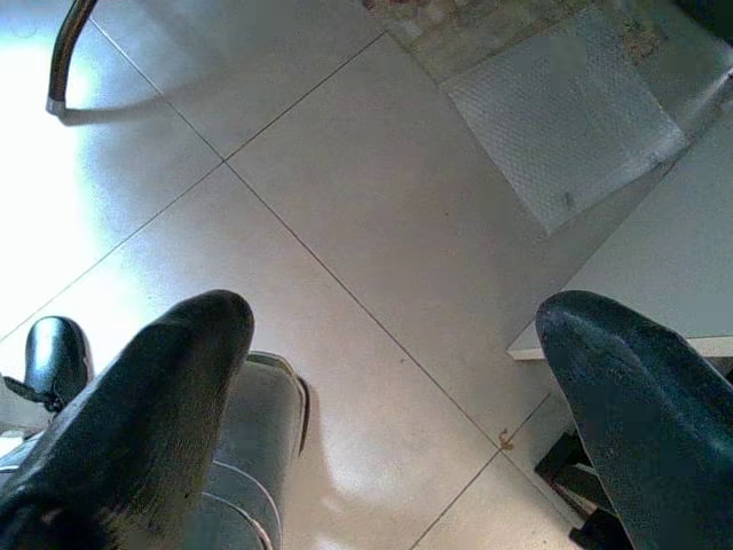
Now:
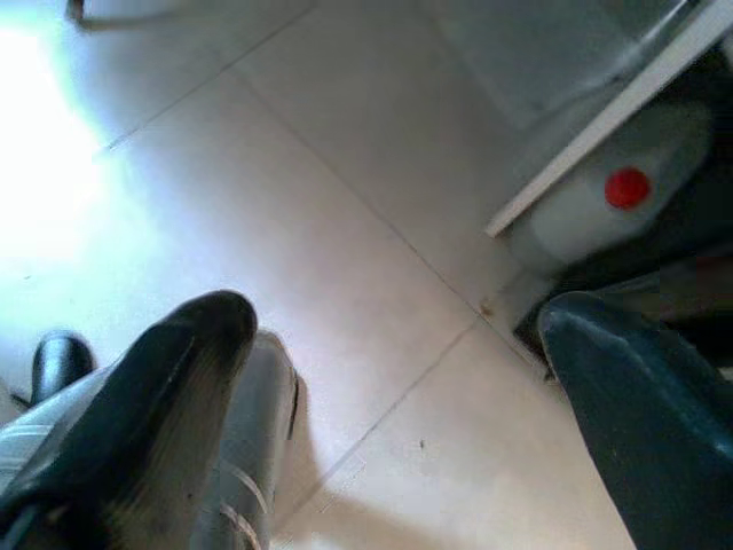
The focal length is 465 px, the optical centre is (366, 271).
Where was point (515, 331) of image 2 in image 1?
[538, 468]
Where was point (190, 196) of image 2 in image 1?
hidden
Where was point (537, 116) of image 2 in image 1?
[569, 211]
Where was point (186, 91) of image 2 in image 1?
[178, 192]
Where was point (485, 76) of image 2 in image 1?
[512, 164]
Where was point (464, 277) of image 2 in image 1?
[483, 405]
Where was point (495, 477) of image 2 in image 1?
out of view
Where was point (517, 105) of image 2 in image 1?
[547, 199]
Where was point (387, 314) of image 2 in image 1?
[398, 450]
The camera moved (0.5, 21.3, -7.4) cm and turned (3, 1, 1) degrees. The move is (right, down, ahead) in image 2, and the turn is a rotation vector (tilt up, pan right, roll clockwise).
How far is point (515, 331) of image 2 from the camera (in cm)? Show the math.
Match in image 1: (538, 468)
Lens distortion: small
Corrected for the turn = (538, 468) rotated by (-3, -1, -1) degrees = (536, 493)
Shift in y = 493 - 331 = 162 px
Pixels from centre = 493 - 271 = 222 px
Depth = (focal length × move down - pixels from centre × move ahead) / shift = (465 × 21.3 - 222 × (-7.4)) / 162 = (9904.5 - (-1642.8)) / 162 = 11547.3 / 162 = 71.3 cm
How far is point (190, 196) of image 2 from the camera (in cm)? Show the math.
Match in image 1: hidden, so can't triangulate
Depth ≈ 69.0 cm
